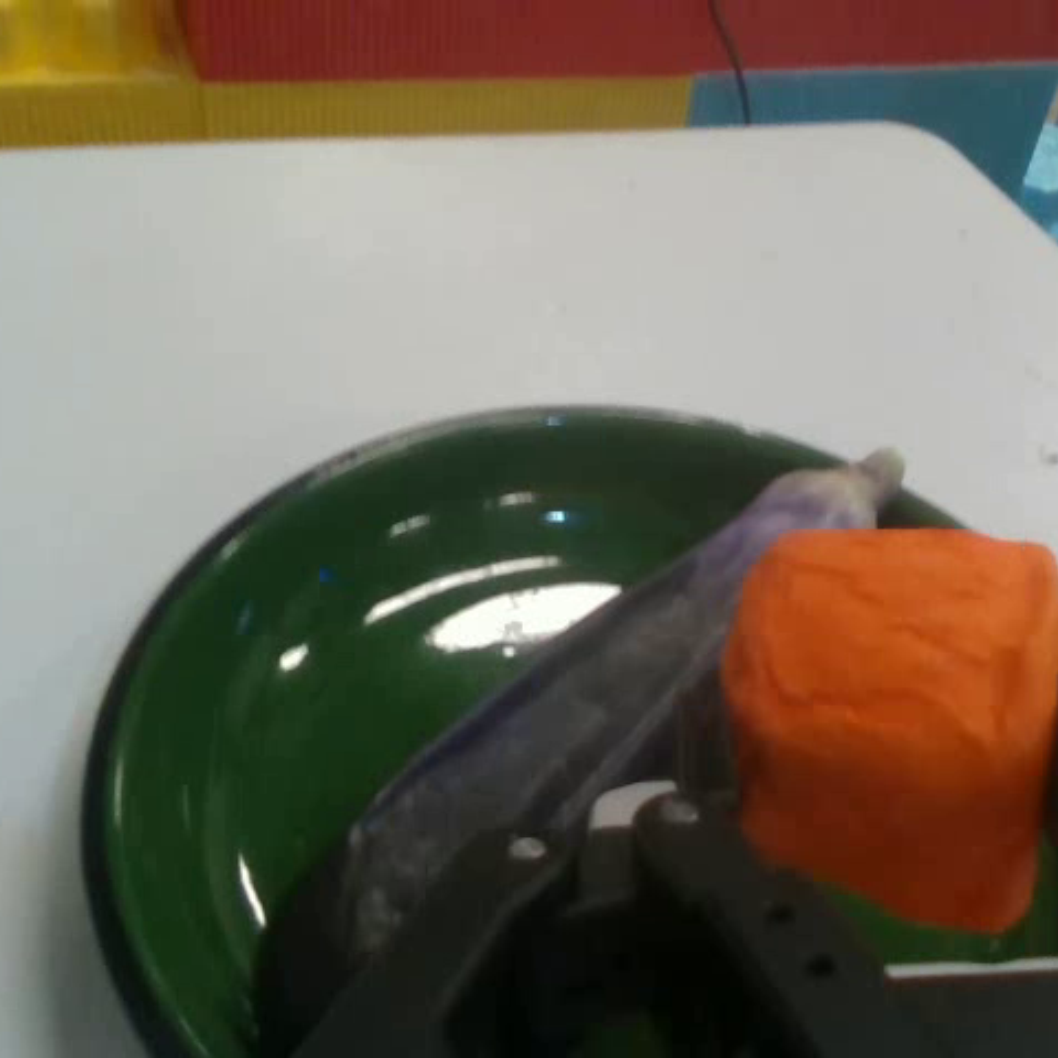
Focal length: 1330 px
I need the actual distance from the orange toy @ x=898, y=715 to the green plate @ x=175, y=728, not the on-screen one. No need to be exact. Write numbers in words.
seventeen centimetres

Give me the width of the orange toy @ x=898, y=715, please. No need to be exact. Write numbers in words.
four centimetres

Given the orange toy @ x=898, y=715 and the green plate @ x=175, y=728, return the one closer to the camera.
the orange toy

How far does the camera sit from the purple eggplant @ x=571, y=706? No need to be exact. Write numbers in words.
twenty-seven centimetres

